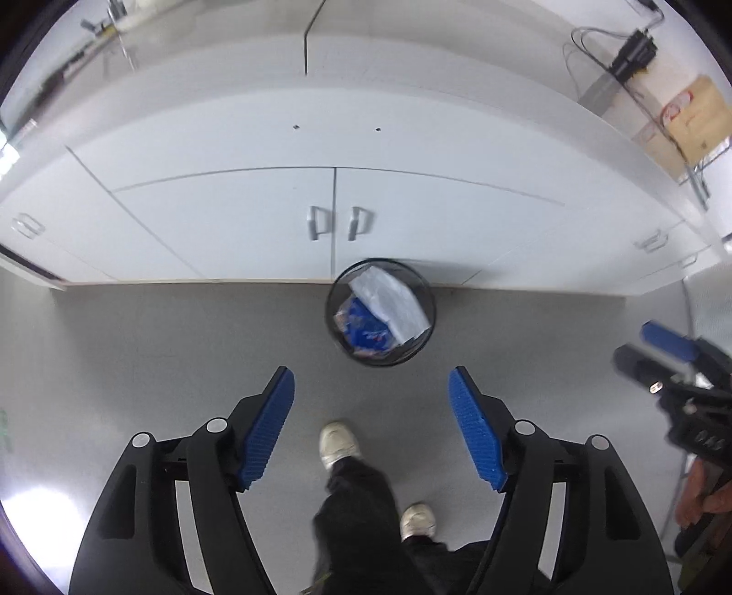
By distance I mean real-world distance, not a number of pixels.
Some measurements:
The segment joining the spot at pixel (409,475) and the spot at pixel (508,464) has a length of 89.2 cm.
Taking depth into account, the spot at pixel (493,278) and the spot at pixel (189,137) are 89.7 cm apart.
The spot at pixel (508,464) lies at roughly 6.9 cm from the camera.
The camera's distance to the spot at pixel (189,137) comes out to 25.0 cm.
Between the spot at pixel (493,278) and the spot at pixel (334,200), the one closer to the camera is the spot at pixel (334,200).
